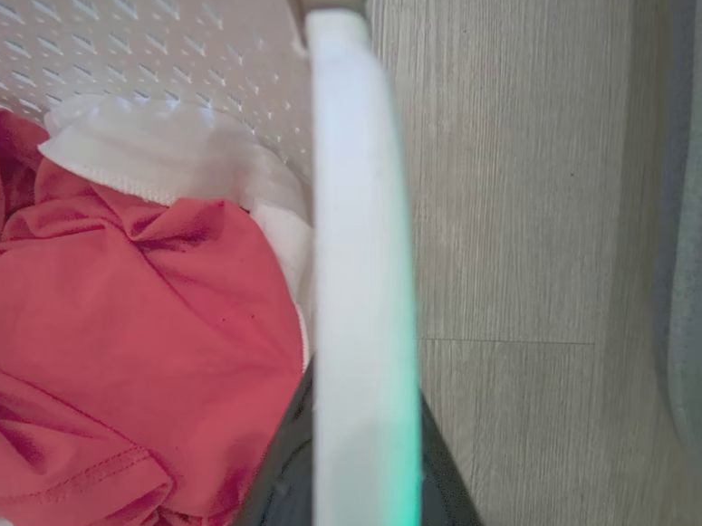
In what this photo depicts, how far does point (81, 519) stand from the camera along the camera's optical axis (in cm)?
14.5

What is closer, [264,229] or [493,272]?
[264,229]

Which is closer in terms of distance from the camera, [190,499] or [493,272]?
[190,499]

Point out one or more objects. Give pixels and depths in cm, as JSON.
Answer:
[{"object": "red clothing", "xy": [73, 342], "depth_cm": 15.3}]

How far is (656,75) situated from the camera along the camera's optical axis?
31.1 centimetres

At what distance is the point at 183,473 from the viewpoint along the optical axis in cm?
15.8

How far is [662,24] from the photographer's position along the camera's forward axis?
0.309m

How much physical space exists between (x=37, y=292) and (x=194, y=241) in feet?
0.182

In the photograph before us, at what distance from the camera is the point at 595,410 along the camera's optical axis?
0.320 meters

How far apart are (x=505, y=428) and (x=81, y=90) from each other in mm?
328

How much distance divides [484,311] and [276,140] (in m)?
0.215

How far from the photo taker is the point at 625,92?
0.314 m

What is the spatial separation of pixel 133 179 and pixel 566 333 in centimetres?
29.8

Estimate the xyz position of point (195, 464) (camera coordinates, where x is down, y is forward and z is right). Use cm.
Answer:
(7.2, 15.7, -5.6)

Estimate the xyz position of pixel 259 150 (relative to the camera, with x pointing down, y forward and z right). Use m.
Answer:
(-0.046, 0.182, -0.037)

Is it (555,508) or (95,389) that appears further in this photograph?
(555,508)

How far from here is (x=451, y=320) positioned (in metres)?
0.333

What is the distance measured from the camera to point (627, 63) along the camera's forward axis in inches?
12.33
